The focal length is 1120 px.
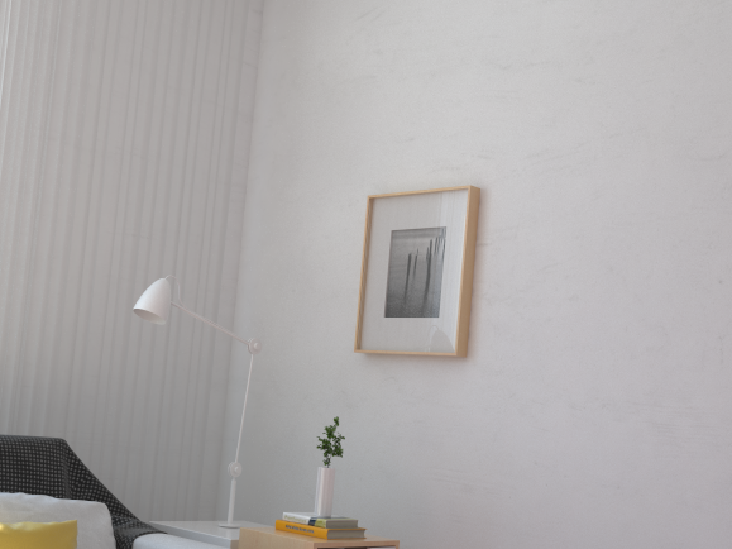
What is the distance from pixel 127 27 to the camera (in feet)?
12.4

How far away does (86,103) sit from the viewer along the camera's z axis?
12.1 ft

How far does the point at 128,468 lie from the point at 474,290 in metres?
1.33

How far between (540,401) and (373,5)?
155 cm

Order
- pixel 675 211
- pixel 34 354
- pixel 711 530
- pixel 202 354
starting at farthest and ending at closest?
1. pixel 202 354
2. pixel 34 354
3. pixel 675 211
4. pixel 711 530

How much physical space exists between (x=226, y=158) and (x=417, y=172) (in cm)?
79

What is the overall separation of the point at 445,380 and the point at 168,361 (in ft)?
3.36

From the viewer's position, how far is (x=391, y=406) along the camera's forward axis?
360 centimetres

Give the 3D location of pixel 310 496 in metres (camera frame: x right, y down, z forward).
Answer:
(-0.19, 0.76, 3.79)

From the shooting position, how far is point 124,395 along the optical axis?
376 cm

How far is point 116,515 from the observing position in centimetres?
328

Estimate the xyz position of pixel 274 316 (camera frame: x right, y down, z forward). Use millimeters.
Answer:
(-330, 154, 4046)

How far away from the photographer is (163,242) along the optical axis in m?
3.86

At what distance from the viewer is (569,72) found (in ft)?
10.9

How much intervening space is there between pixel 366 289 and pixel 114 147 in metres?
0.96

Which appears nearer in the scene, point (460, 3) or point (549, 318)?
point (549, 318)

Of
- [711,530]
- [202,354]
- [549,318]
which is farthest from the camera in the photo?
[202,354]

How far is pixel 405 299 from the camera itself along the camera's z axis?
11.7 feet

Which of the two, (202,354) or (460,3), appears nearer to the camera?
(460,3)

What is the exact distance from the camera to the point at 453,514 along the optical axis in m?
3.37

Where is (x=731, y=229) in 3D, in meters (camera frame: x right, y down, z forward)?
(0.94, -0.11, 2.91)

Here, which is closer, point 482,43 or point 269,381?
point 482,43

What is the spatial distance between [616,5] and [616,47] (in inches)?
4.9
